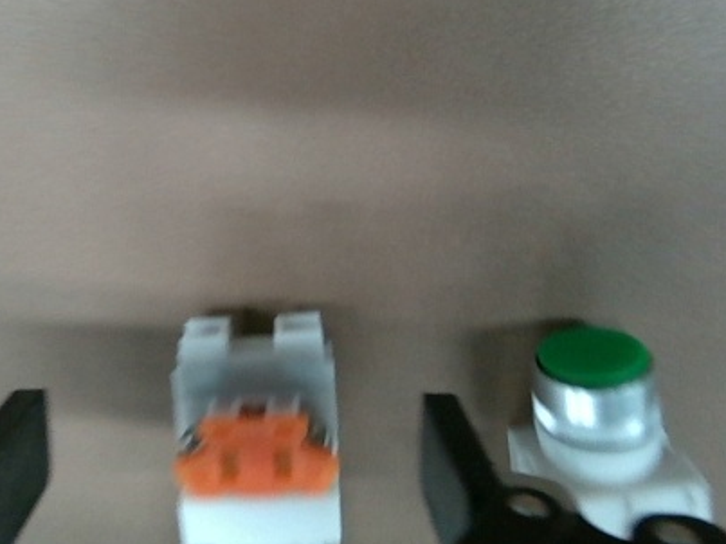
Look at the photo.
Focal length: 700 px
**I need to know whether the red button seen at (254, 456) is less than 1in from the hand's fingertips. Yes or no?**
Yes

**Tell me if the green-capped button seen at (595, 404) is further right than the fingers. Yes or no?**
Yes

